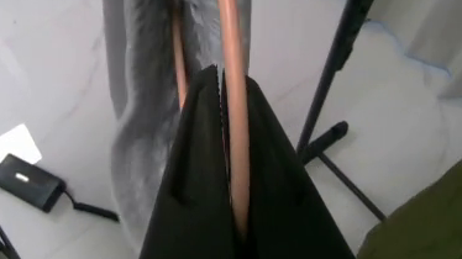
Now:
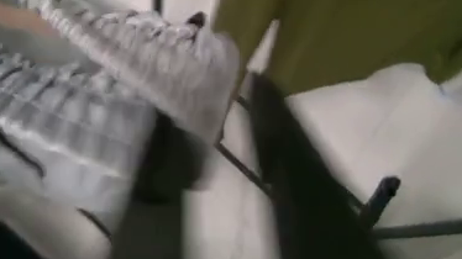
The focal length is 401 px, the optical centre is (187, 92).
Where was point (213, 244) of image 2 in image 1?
out of view
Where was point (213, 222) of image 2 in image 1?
out of view
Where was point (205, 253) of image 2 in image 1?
out of view
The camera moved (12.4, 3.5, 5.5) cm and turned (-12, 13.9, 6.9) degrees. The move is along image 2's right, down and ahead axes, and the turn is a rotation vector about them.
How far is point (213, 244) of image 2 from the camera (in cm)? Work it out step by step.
Same point in image 1: out of view, so can't triangulate
Estimated depth ≈ 100.2 cm
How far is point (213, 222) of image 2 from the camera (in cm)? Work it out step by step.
Same point in image 1: out of view, so can't triangulate
Estimated depth ≈ 102.3 cm
